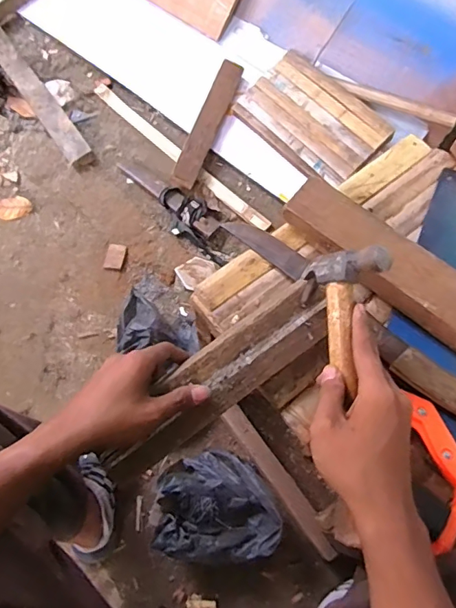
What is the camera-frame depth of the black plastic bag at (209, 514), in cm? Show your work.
Opposite edges: (154, 527), (283, 526)
True size parallel to the image plane ≈ 21.9 cm
Apparent size = sqrt((283 - 154)^2 + (527 - 526)^2) = 129 px
Focal length ≈ 460 px
Distance = focal length * true size / apparent size = 460 * 21.9 / 129 = 78.1 cm
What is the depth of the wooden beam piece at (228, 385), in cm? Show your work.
Opposite edges: (104, 463), (322, 298)
True size parallel to the image plane ≈ 26.9 cm
Apparent size = sqrt((322 - 104)^2 + (463 - 298)^2) = 273 px
Distance = focal length * true size / apparent size = 460 * 26.9 / 273 = 45.3 cm
